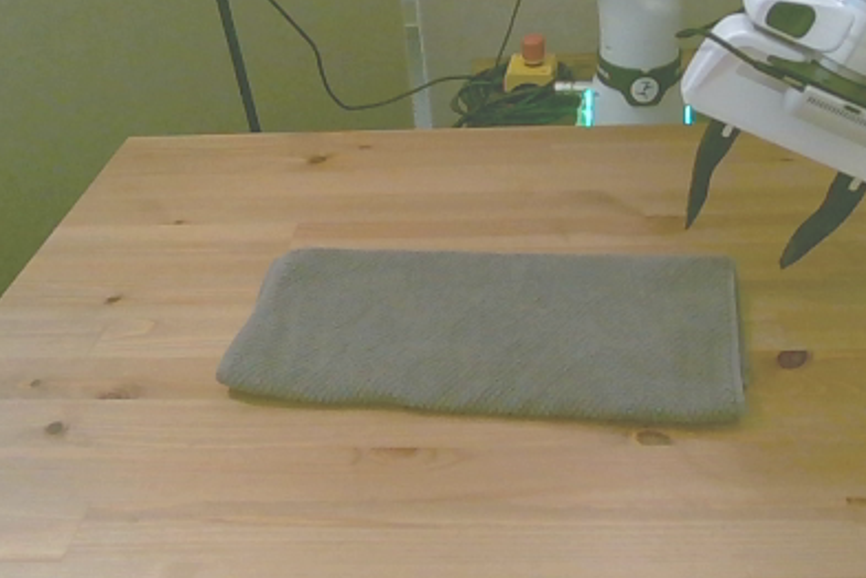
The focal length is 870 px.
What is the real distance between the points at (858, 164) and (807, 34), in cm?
11.6
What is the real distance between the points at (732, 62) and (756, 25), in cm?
3.6
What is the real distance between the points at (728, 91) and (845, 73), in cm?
8.2
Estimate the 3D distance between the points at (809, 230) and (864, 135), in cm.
9.0
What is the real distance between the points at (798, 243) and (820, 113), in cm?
11.4
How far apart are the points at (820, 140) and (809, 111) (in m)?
0.025
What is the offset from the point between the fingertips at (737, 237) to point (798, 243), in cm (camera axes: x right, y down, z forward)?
4.4, 0.4, -1.9
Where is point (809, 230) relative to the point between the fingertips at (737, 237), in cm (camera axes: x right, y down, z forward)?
5.1, -0.7, -2.6
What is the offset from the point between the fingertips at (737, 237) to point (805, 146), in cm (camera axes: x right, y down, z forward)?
3.5, -7.1, -6.2
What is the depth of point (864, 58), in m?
0.593
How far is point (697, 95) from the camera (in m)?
0.650
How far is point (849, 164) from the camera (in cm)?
65.3
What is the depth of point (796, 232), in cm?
70.6
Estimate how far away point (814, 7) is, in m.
0.594
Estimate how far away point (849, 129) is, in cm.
64.2
